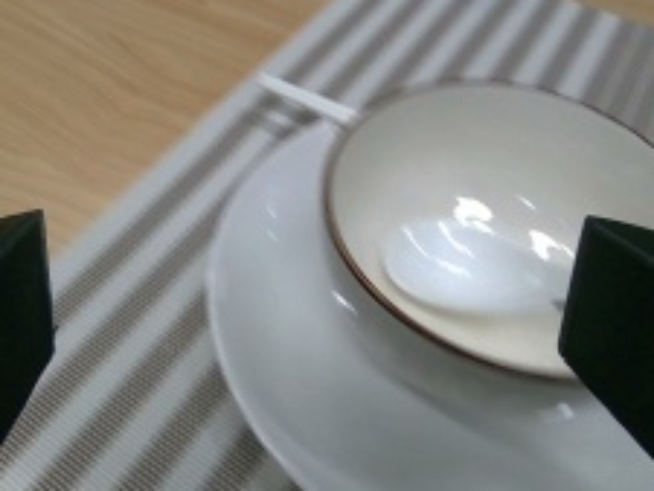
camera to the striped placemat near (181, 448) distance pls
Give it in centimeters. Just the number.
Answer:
21.1
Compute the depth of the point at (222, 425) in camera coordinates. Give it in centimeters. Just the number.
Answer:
21.7
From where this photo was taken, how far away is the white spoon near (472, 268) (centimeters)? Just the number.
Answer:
25.3
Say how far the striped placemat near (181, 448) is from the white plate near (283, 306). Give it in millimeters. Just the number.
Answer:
63
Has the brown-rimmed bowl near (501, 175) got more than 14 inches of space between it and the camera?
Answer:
no
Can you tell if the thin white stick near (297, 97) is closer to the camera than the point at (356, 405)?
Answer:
no
